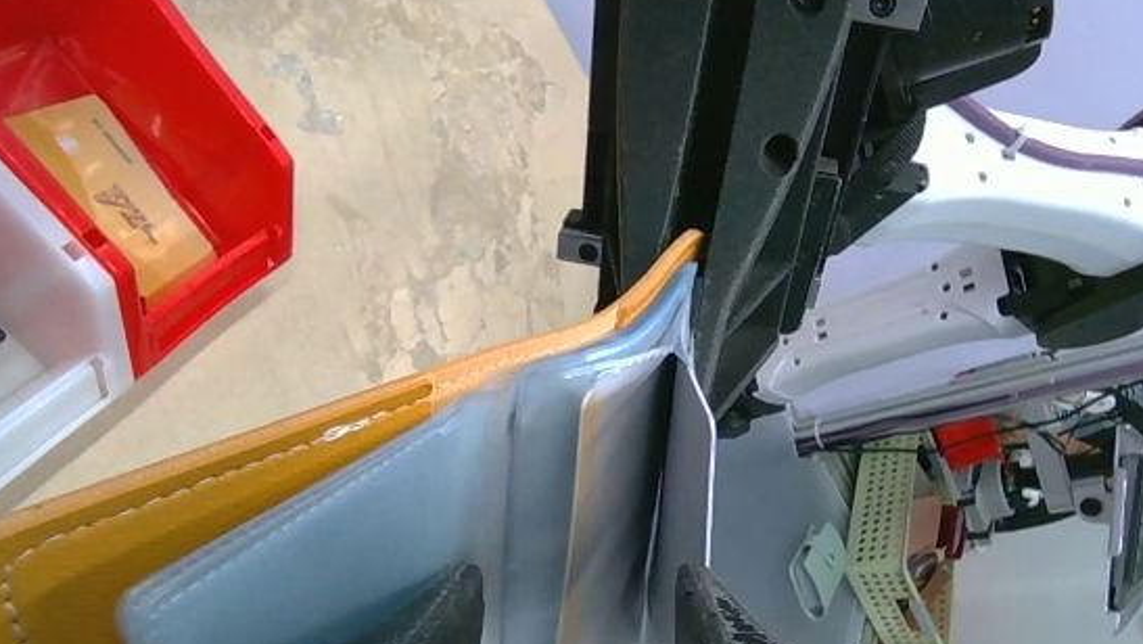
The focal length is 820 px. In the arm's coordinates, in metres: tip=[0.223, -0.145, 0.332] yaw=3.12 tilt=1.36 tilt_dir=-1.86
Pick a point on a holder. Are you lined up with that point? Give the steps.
Holder: pixel (199, 498)
Going straight down, the gripper lands at: (546, 589)
Offset right in the image ≈ -0.071 m
Offset up in the image ≈ -0.004 m
Image right, in the arm's axes = (cos(yaw), sin(yaw)) = (cos(3.12), sin(3.12)) = (-1.000, 0.022)
Image up, in the arm's axes = (-sin(yaw), cos(yaw)) = (-0.022, -1.000)
Move = offset right · image right + offset up · image up = -0.071 · (-1.000, 0.022) + (-0.004) · (-0.022, -1.000) = (0.071, 0.002) m
Goal = tip + move = (0.223, -0.145) + (0.071, 0.002) = (0.294, -0.143) m
Length of the move = √(0.071² + 0.002²) = 0.071 m
Lined up (within 0.02 m)? 0.071 ≥ 0.02, so no
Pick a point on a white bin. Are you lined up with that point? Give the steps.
White bin: pixel (9, 346)
Going straight down, the gripper lands at: (546, 589)
Offset right in the image ≈ -0.040 m
Offset up in the image ≈ 0.142 m
Image right, in the arm's axes = (cos(yaw), sin(yaw)) = (cos(3.12), sin(3.12)) = (-1.000, 0.022)
Image up, in the arm's axes = (-sin(yaw), cos(yaw)) = (-0.022, -1.000)
Move = offset right · image right + offset up · image up = -0.040 · (-1.000, 0.022) + 0.142 · (-0.022, -1.000) = (0.037, -0.143) m
Goal = tip + move = (0.223, -0.145) + (0.037, -0.143) = (0.260, -0.288) m
Length of the move = √(0.037² + (-0.143)²) = 0.148 m
Lined up (within 0.02 m)? 0.148 ≥ 0.02, so no
